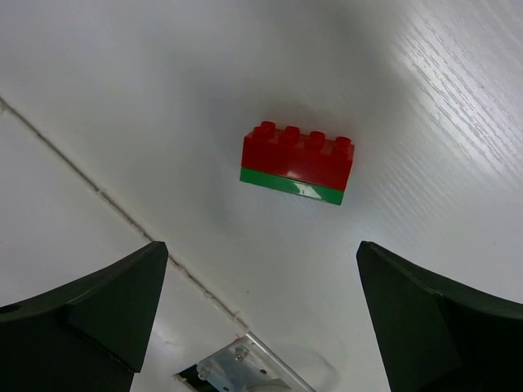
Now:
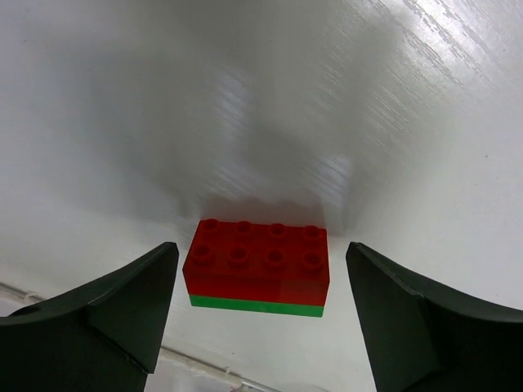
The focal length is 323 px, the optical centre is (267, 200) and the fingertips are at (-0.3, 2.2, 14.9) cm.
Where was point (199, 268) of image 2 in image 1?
[255, 138]
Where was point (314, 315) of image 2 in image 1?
[334, 202]
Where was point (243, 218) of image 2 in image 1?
[292, 123]
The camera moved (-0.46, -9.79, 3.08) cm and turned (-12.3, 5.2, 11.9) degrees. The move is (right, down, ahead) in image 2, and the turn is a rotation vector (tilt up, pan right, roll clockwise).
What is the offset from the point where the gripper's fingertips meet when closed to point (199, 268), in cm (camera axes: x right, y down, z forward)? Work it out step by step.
Same point in image 1: (255, 138)
Lens distortion: small
Without the rotation = (255, 138) rotated by (12.3, -5.2, -11.9) degrees = (203, 69)
Disparity in y = 69 - 268 = -199 px
Pixels from centre = 69 - 200 = -131 px
Depth = (focal length * move down - pixels from centre * move ahead) / disparity = (323 * (-9.79) - (-131) * 3.08) / (-199) = (-3162.17 - (-403.48)) / (-199) = -2758.69 / (-199) = 13.9 cm
Right of the camera = (x - centre x) * depth / focal length = (199 - 267) * 13.9 / 323 = -2.9 cm
Down from the camera = (y - centre y) * depth / focal length = (268 - 200) * 13.9 / 323 = 2.9 cm
Offset = (right, down, depth) - fingertips = (-2.9, 2.9, 13.9) - (-0.3, 2.2, 14.9) = (-2.6, 0.7, -1.0) cm
Would closing now pinch that exact spot? maybe
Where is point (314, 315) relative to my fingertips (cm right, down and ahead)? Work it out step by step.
Same point in image 1: (334, 202)
Lens distortion: small
Without the rotation = (334, 202) rotated by (12.3, -5.2, -11.9) degrees = (297, 121)
Disparity in y = 121 - 315 = -194 px
Pixels from centre = 121 - 200 = -79 px
Depth = (focal length * move down - pixels from centre * move ahead) / disparity = (323 * (-9.79) - (-79) * 3.08) / (-194) = (-3162.17 - (-243.32)) / (-194) = -2918.85 / (-194) = 15.0 cm
Right of the camera = (x - centre x) * depth / focal length = (314 - 267) * 15.0 / 323 = 2.2 cm
Down from the camera = (y - centre y) * depth / focal length = (315 - 200) * 15.0 / 323 = 5.3 cm
Offset = (right, down, depth) - fingertips = (2.2, 5.3, 15.0) - (-0.3, 2.2, 14.9) = (2.5, 3.1, 0.1) cm
Would closing now pinch that exact spot? no
